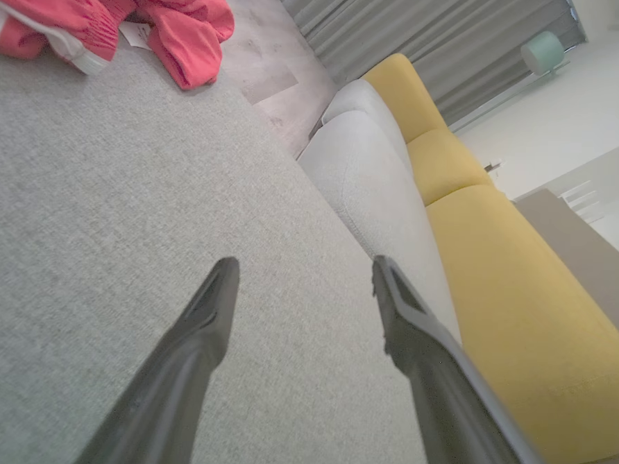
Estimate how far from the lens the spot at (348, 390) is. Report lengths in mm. 254
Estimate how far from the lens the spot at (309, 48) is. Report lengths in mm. 3236
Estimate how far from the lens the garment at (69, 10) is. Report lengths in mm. 159
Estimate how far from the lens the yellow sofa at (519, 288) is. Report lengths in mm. 961
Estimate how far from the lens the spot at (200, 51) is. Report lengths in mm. 290
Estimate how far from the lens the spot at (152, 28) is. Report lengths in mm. 275
